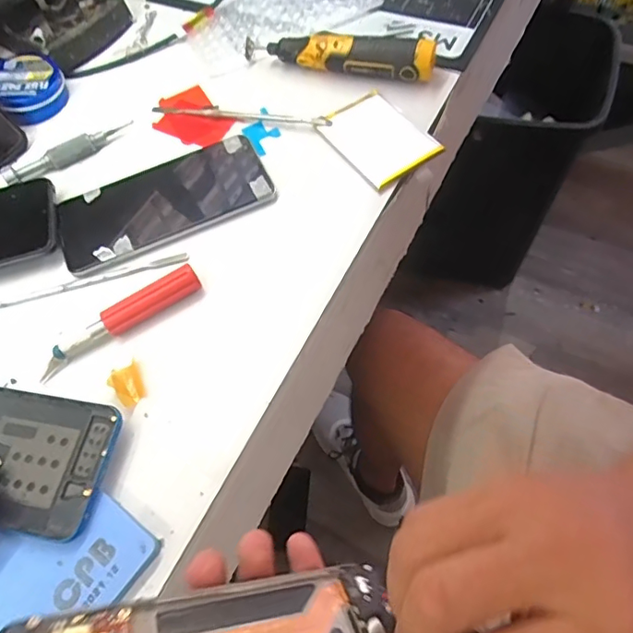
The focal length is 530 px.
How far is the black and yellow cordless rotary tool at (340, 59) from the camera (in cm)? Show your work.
Opposite edges: (244, 50), (436, 60)
Actual size across the view ≈ 16.3 cm
Apparent size = √((436 - 244)² + (60 - 50)²) = 192 px
Depth = focal length × actual size / apparent size = 530 × 16.3 / 192 = 45.0 cm
